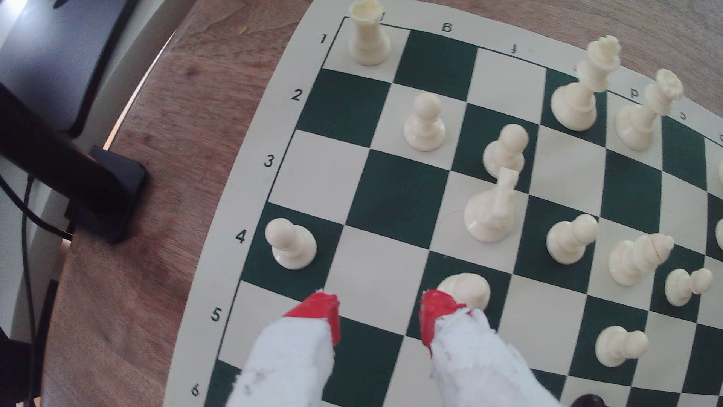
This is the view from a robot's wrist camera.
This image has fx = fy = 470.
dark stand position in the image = (106, 195)
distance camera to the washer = Washer not found
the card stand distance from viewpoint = Not in the image
